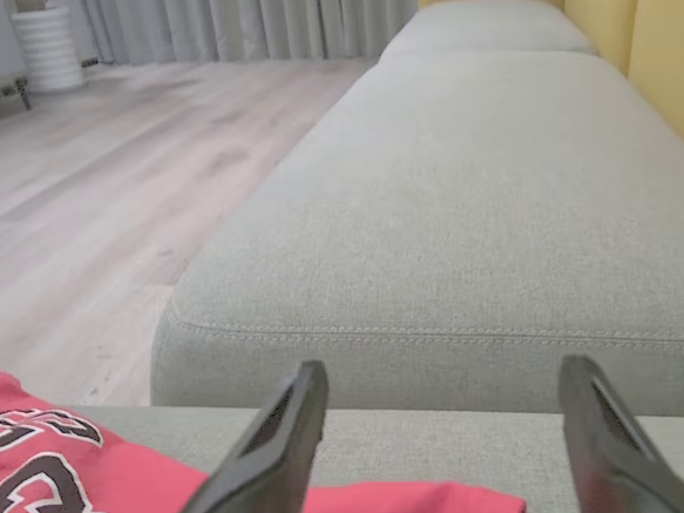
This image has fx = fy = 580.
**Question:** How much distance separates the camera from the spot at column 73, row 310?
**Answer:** about 1187 mm

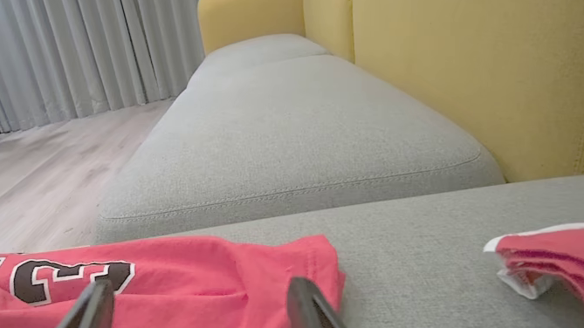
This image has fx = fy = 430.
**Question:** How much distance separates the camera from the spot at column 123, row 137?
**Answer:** about 2507 mm

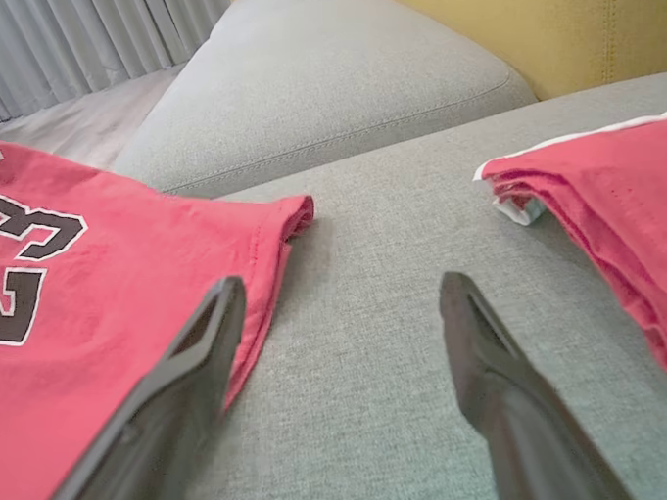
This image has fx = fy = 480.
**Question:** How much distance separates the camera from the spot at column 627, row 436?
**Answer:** about 151 mm

